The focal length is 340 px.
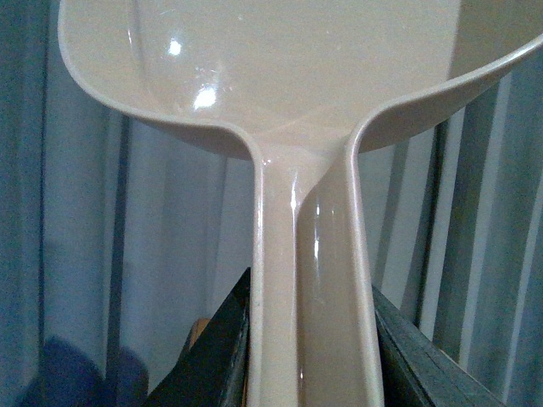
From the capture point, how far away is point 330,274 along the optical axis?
8.6 cm

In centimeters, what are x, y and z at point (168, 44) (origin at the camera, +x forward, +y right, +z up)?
(19.7, -6.0, 9.2)

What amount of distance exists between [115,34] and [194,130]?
120mm

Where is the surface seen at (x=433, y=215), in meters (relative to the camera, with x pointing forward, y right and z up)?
(0.758, 0.361, -0.028)

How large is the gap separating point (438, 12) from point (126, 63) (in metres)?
0.165

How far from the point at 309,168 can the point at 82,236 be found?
2.031 feet

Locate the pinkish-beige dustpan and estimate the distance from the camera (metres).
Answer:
(280, 75), 0.184 metres

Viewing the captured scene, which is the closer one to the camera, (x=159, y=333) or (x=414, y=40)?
(x=414, y=40)

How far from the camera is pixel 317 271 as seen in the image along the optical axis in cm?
9.2

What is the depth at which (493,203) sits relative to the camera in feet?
2.441

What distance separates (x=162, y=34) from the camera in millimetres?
198

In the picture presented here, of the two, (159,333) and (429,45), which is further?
(159,333)

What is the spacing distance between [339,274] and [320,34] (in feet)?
0.490

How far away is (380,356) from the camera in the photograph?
0.074 meters

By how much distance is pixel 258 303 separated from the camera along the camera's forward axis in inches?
3.01

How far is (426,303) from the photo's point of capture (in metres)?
0.773

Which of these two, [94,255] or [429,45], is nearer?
[429,45]

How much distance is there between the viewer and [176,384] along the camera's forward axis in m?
0.061
